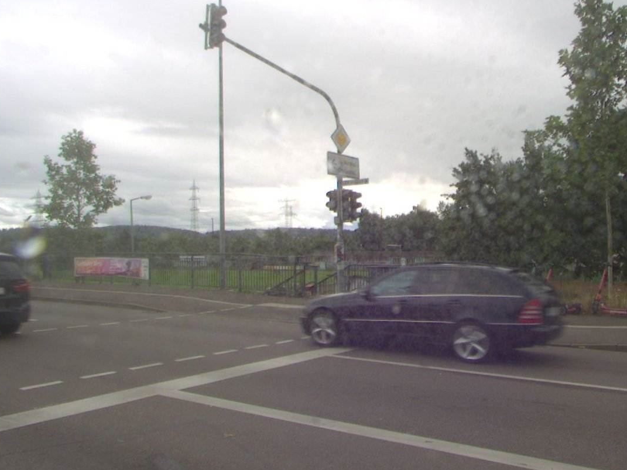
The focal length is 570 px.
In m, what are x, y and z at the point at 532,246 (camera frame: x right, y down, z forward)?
(15.15, 0.75, 38.26)

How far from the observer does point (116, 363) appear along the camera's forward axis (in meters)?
8.49

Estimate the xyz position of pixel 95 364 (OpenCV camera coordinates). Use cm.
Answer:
(-303, 177, 843)

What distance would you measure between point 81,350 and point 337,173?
27.5ft

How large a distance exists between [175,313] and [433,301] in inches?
353

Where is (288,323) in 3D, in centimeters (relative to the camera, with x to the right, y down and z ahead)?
(-53, 197, 1335)

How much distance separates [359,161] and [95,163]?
16400 millimetres

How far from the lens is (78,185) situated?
2919 cm

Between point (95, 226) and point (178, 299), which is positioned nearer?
point (178, 299)

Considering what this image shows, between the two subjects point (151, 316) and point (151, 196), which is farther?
point (151, 196)

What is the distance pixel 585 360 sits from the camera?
8.27 metres

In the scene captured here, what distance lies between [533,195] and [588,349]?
38.1 m

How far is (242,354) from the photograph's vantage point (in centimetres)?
917

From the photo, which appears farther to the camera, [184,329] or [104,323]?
[104,323]

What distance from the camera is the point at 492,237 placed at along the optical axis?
1564 inches

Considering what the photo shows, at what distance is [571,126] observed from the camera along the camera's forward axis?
51.6 ft

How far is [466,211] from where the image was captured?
42.5 metres

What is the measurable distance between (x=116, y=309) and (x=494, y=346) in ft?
38.2

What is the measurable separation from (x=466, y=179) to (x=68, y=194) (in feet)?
87.5

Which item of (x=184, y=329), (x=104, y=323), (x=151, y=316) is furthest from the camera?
(x=151, y=316)

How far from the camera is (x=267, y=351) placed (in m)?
9.33

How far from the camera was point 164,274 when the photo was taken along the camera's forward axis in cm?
2308

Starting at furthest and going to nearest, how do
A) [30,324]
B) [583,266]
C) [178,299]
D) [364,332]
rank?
[583,266] > [178,299] > [30,324] > [364,332]
